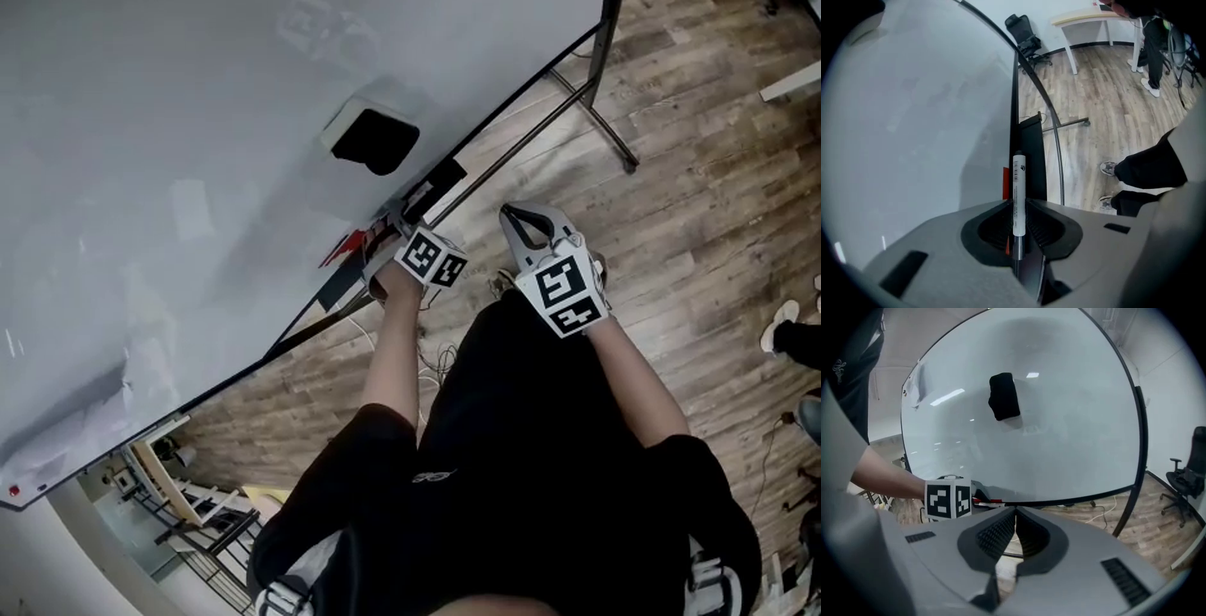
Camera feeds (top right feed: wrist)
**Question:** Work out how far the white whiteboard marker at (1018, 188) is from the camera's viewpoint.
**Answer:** 10.9 cm

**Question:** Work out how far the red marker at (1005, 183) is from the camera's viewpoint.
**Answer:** 12.1 cm

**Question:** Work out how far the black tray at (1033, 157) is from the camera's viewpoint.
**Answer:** 13.1 cm

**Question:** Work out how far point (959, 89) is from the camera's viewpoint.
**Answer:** 7.8 cm

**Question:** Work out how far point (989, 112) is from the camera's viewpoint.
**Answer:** 10.9 cm

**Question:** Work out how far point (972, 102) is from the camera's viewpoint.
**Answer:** 9.0 cm

